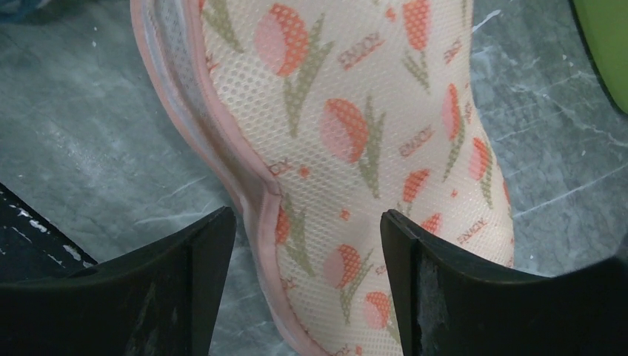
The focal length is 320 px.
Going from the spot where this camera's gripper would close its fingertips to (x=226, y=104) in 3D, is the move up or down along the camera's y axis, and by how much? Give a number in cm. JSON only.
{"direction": "up", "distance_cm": 4.7}

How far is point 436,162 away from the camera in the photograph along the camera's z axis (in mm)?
173

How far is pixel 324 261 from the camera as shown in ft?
0.555

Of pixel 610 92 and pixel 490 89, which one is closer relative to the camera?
pixel 490 89

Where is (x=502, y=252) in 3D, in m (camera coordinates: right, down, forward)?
(0.127, 0.053, 0.221)

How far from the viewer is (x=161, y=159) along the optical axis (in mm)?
184

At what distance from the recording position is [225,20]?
0.123 meters

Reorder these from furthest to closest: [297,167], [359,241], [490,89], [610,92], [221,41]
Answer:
1. [610,92]
2. [490,89]
3. [359,241]
4. [297,167]
5. [221,41]

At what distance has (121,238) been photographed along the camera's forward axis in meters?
0.185

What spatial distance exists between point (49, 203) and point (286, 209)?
0.130m

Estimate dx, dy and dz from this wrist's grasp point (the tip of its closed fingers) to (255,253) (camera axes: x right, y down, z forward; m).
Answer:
(-0.029, 0.022, 0.022)

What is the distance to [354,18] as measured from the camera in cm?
13.3

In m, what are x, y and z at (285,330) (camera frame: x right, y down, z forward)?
(-0.019, 0.085, 0.177)

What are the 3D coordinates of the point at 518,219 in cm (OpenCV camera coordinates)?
(17.9, 3.9, 28.7)

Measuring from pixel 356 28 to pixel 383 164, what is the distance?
62 mm

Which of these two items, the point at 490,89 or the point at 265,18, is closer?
the point at 265,18

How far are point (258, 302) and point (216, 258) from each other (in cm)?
11.1

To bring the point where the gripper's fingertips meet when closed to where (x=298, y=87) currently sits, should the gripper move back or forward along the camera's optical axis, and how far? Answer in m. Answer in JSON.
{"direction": "back", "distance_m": 0.018}

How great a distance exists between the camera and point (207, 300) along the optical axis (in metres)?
0.114

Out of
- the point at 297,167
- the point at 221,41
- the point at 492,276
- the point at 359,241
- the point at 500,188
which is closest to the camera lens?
the point at 492,276

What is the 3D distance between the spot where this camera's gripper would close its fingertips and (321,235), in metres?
0.019

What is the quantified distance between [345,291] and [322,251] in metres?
0.033

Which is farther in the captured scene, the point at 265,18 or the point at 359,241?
the point at 359,241

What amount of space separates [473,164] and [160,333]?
0.181 meters

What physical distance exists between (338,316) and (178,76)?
14.8 cm

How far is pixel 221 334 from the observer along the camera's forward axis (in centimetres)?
21.6

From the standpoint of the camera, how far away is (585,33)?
0.851 feet
